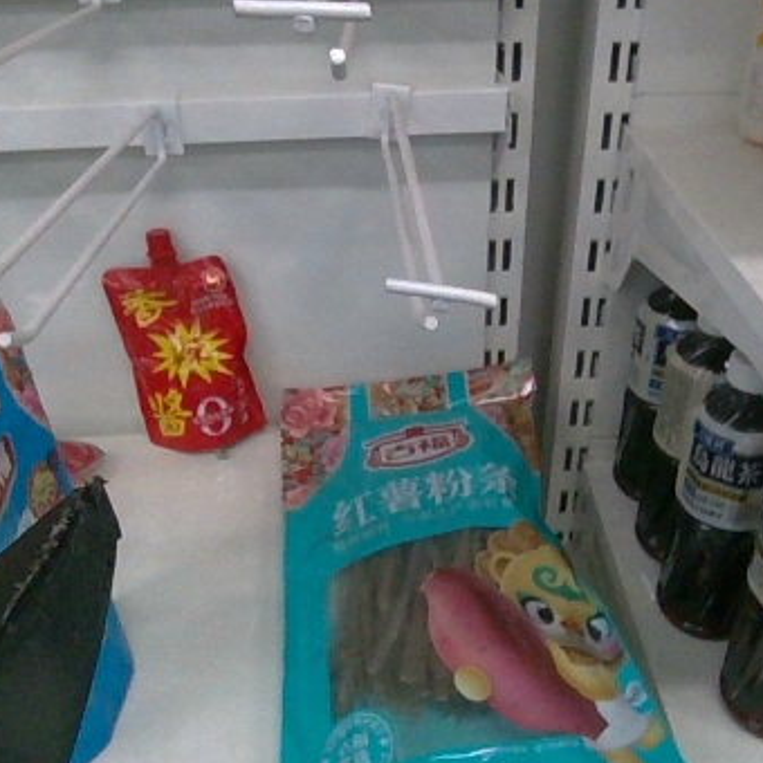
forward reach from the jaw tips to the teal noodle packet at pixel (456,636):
25.9 centimeters
